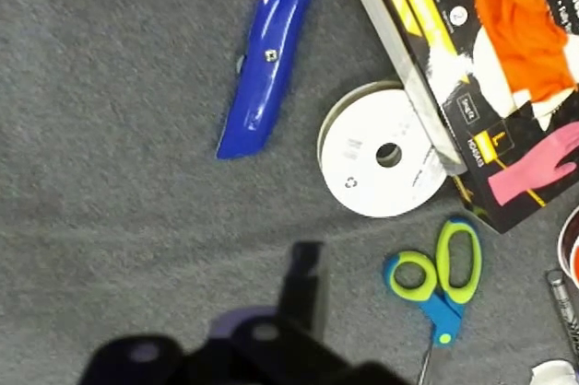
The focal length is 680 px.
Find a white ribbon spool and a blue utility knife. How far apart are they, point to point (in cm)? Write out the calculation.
White ribbon spool: pixel (360, 149), depth ≈ 48.9 cm
Blue utility knife: pixel (265, 66), depth ≈ 45.6 cm
Difference in the image plane ≈ 8.2 cm
Depth difference = 48.9 - 45.6 = 3.3 cm
Straight-line distance = √(difference in the image plane² + depth difference²) = √(8.2² + 3.3²) = 8.8 cm
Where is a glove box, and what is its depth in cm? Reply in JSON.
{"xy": [491, 39], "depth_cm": 41.9}
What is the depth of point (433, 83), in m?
0.417
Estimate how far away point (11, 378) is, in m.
0.535
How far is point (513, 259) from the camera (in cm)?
58.9
